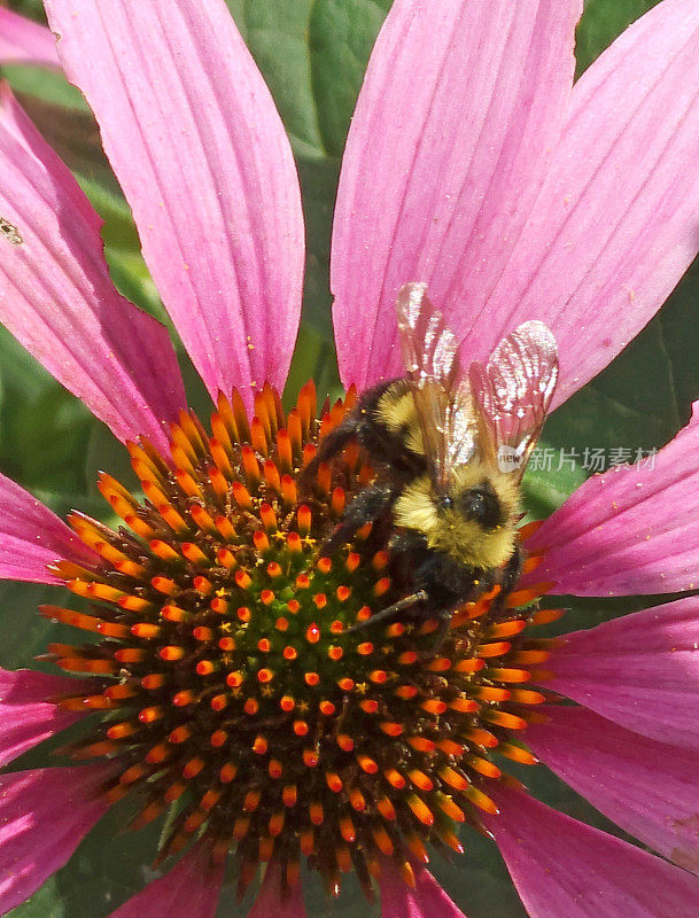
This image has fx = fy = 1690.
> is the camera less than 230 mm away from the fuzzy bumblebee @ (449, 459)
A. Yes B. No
A.
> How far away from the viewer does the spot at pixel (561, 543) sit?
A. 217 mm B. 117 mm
B.
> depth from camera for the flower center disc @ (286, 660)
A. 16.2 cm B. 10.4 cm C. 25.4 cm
B.
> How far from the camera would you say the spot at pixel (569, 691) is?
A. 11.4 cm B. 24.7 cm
A.
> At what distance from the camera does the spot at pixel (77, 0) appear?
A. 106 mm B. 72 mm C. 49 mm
A.
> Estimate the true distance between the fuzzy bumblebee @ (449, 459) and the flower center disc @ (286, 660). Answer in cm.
1.6 cm
